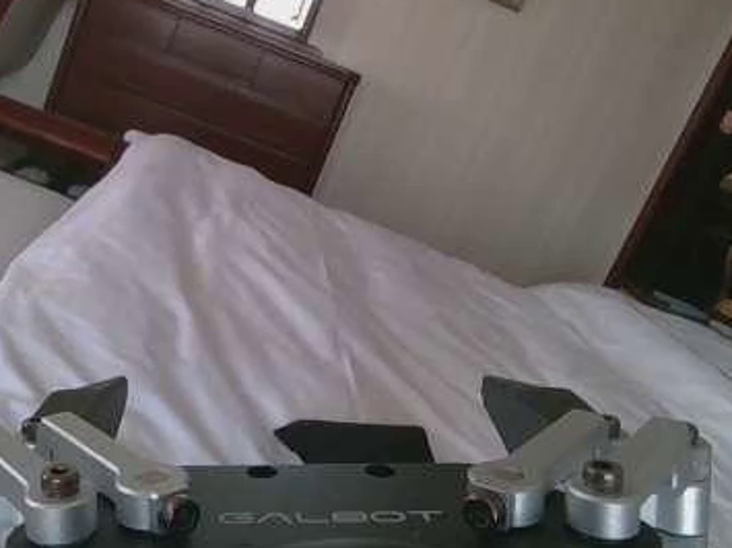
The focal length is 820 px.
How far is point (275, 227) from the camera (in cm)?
142.8
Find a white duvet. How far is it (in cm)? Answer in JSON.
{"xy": [250, 310], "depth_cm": 103.4}
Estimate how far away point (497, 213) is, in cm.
384.6
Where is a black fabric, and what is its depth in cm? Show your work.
Pixel: (320, 443)
Endpoints: (281, 441), (427, 441)
Apparent span = 427 − 281 = 146 px
True span ≈ 13.5 cm
Distance from the camera = focal length × true span / apparent span = 820 × 13.5 / 146 = 75.8 cm
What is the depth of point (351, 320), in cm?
112.4
